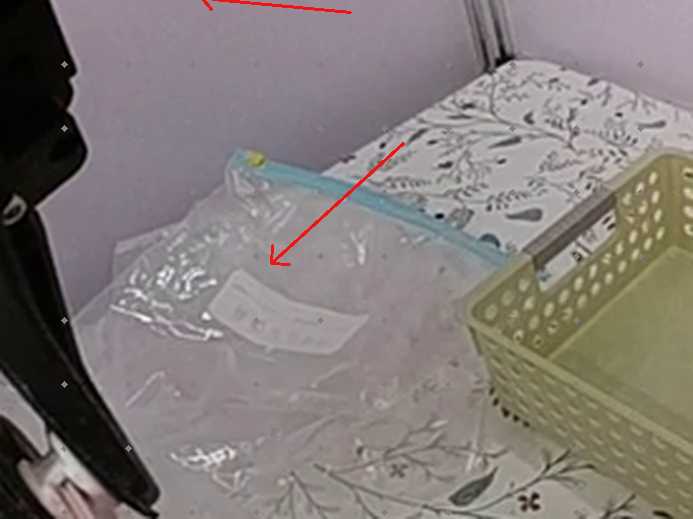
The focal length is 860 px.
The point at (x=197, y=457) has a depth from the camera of 45.7 centimetres.
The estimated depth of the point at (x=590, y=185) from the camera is 68.9 centimetres.
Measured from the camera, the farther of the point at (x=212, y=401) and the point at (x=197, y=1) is the point at (x=197, y=1).
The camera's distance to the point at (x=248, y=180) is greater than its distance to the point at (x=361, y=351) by 15.1 centimetres.
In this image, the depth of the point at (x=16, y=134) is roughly 16.5 centimetres.
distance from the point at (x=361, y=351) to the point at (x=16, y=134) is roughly 35.3 centimetres
